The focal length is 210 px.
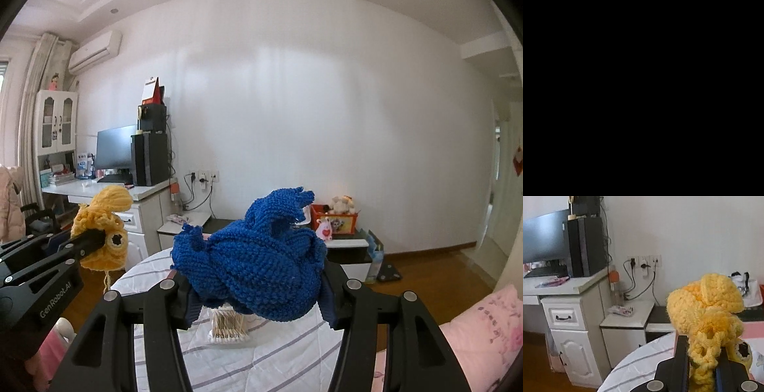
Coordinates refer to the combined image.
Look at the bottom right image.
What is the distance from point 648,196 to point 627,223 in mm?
276

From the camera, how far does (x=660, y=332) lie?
1510 millimetres

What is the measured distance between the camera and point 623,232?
70.28 inches

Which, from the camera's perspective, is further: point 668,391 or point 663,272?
point 663,272

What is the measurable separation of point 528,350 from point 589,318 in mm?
1317

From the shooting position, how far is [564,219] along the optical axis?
1738 millimetres

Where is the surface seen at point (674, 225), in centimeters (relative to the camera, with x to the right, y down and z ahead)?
(23.3, -54.6, 166.5)

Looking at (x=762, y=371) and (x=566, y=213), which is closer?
(x=762, y=371)

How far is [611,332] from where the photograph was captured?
1617 mm

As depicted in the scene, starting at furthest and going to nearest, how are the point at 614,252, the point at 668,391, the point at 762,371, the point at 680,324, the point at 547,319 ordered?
the point at 614,252 > the point at 547,319 > the point at 762,371 > the point at 680,324 > the point at 668,391

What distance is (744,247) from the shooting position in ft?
5.20

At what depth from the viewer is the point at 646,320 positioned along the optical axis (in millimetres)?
1567

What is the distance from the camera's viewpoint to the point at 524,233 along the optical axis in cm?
190.4

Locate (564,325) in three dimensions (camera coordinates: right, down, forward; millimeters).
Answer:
(-577, 218, 1494)

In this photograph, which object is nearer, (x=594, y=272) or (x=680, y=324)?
(x=680, y=324)

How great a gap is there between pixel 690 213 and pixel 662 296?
2.402ft

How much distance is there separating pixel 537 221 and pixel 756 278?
6.749 ft

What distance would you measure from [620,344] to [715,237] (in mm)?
1114

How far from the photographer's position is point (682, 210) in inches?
63.57

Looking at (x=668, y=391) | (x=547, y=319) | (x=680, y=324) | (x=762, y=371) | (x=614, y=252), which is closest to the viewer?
(x=668, y=391)

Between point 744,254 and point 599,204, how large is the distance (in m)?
1.26

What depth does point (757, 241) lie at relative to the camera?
5.063ft

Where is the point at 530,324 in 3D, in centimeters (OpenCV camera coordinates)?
(-142.9, 36.0, 242.8)
